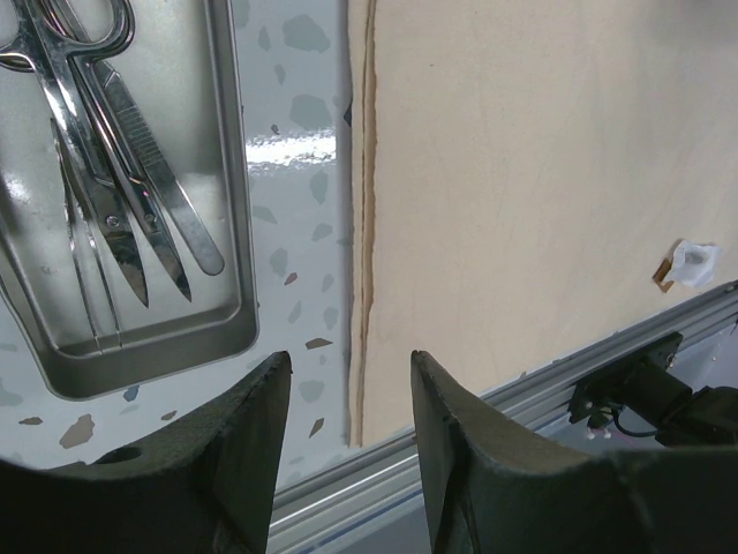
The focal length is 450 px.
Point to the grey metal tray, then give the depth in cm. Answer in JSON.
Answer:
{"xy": [225, 173], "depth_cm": 20.0}

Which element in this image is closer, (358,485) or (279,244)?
(279,244)

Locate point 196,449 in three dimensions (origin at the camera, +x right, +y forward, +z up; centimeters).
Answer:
(-2.9, 7.3, -2.8)

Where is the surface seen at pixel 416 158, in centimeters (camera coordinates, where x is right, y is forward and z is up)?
(2.2, 24.2, 6.6)

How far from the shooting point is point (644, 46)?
29.0 centimetres

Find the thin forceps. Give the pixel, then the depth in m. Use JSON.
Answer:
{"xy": [162, 196], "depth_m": 0.190}

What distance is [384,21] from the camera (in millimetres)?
197

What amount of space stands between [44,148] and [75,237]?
36 mm

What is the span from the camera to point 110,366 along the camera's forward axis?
204 millimetres

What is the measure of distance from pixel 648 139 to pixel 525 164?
13.2 cm

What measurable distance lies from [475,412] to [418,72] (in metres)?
0.18

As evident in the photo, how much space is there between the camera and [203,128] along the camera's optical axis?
0.19 m

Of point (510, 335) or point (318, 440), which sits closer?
point (318, 440)

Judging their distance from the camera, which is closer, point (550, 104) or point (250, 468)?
point (250, 468)

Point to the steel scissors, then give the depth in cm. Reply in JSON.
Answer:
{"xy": [81, 127], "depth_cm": 16.3}

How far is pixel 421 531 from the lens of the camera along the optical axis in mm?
491

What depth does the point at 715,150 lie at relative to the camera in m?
0.40

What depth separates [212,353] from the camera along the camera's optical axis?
216 mm

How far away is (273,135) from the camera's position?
0.667 ft

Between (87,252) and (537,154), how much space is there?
0.26 m
